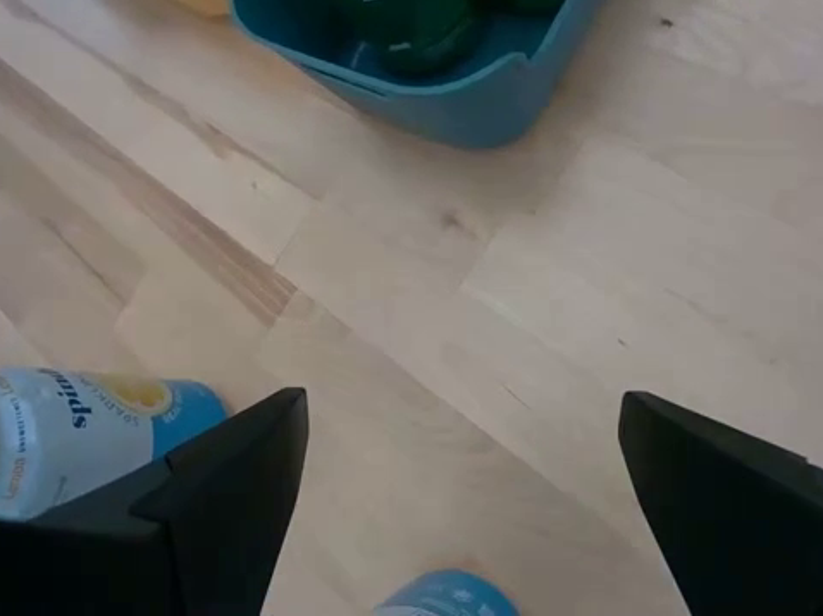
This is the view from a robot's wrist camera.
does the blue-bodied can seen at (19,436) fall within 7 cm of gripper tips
no
